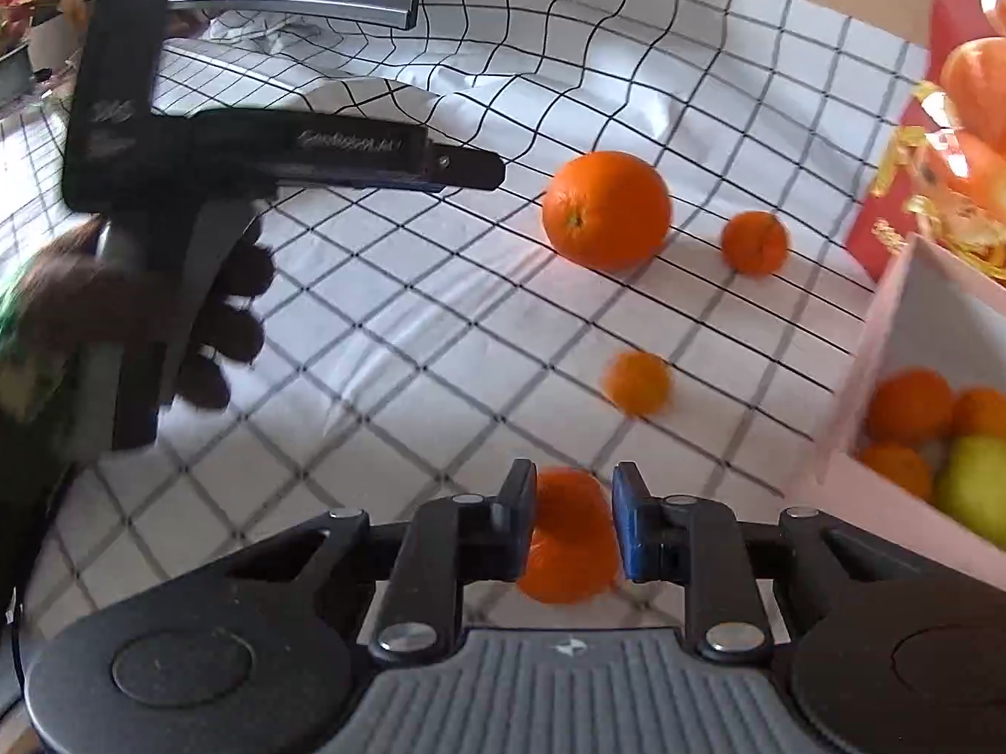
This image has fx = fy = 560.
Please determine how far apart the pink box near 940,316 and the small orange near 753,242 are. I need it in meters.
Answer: About 0.133 m.
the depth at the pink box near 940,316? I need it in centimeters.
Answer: Maybe 29.6 cm.
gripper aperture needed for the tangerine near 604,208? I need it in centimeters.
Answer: The tangerine near 604,208: about 7.0 cm.
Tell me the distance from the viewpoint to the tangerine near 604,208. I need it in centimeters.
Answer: The tangerine near 604,208 sits about 28.2 cm away.
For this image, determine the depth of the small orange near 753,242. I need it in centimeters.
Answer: It's roughly 32.8 cm from the lens.
